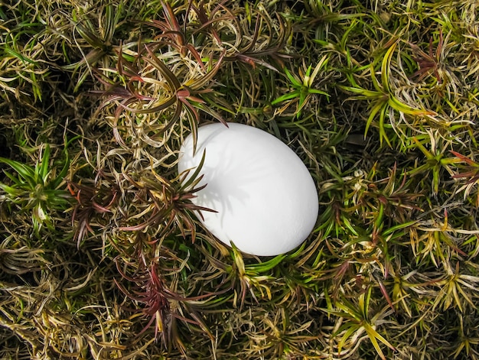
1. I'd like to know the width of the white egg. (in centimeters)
4.1
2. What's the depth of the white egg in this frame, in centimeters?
23.1
